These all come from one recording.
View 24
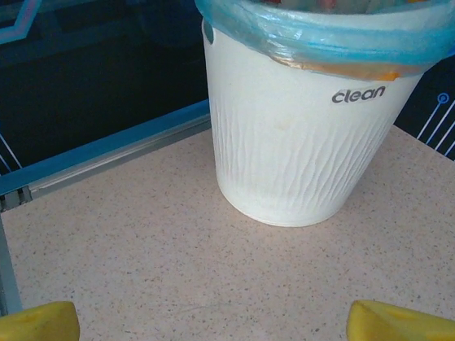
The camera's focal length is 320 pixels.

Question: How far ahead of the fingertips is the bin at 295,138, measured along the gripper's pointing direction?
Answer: Approx. 25.8 centimetres.

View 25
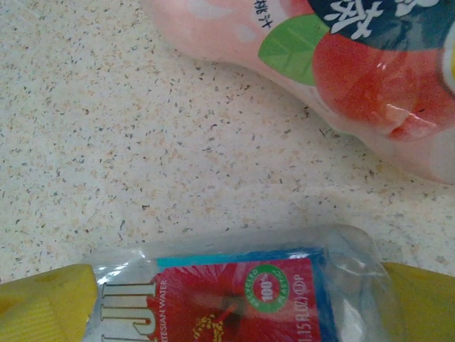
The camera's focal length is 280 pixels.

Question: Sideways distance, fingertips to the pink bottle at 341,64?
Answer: 3.4 centimetres right.

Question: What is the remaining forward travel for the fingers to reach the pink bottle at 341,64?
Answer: Approx. 2.4 centimetres.

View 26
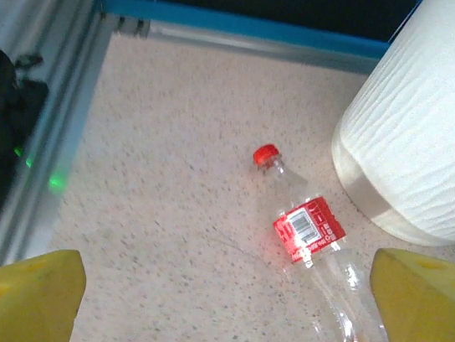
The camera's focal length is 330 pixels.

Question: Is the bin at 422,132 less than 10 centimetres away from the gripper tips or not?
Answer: No.

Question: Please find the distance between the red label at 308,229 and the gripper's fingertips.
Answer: Approx. 24.5 centimetres.

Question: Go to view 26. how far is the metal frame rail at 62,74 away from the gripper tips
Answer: Approx. 41.6 centimetres.

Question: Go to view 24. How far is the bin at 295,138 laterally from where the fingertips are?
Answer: 9.0 centimetres right.

